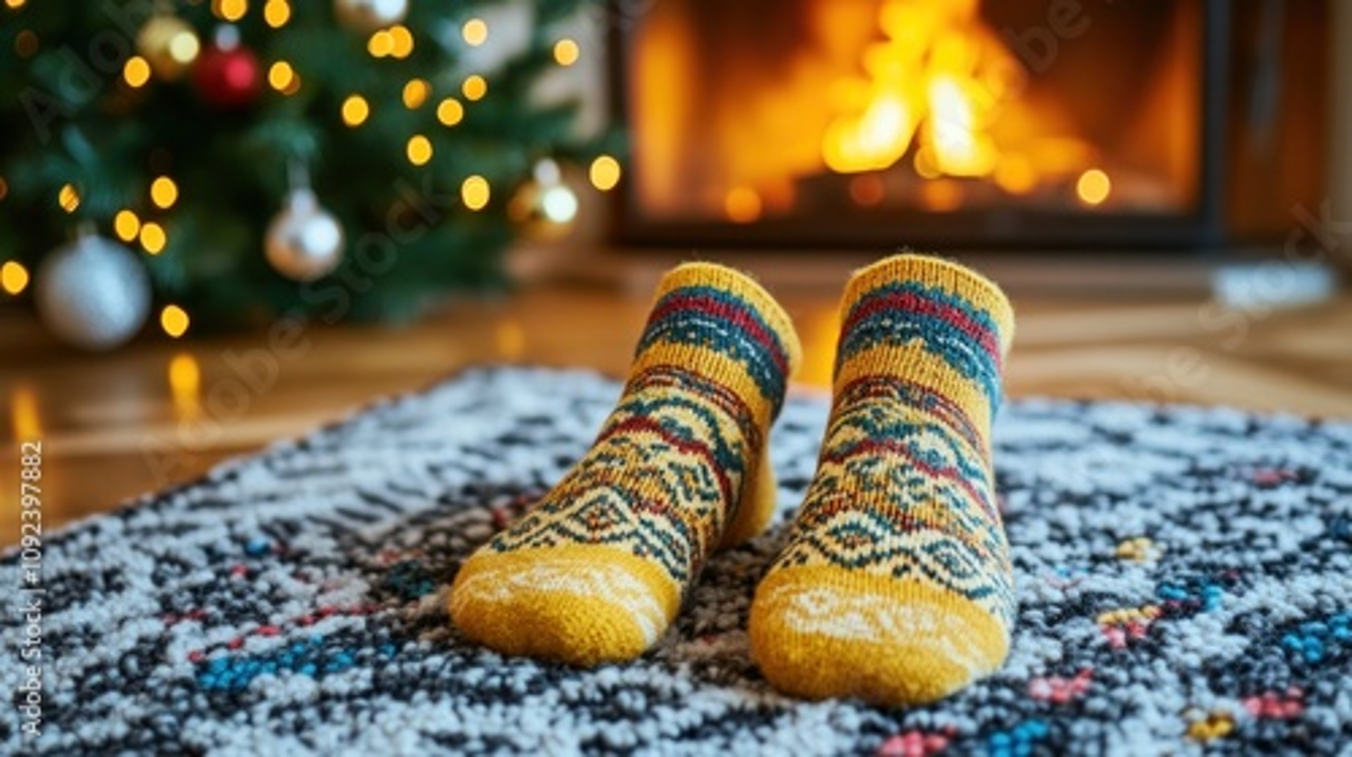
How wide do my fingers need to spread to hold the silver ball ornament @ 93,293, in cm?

8.0cm

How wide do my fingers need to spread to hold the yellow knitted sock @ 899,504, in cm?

7.7cm

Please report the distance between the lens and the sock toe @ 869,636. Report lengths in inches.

35.4in

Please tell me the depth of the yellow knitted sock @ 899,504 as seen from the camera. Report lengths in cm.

95.9cm

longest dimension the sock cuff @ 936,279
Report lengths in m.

0.071m

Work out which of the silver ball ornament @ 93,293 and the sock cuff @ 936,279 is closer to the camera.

The sock cuff

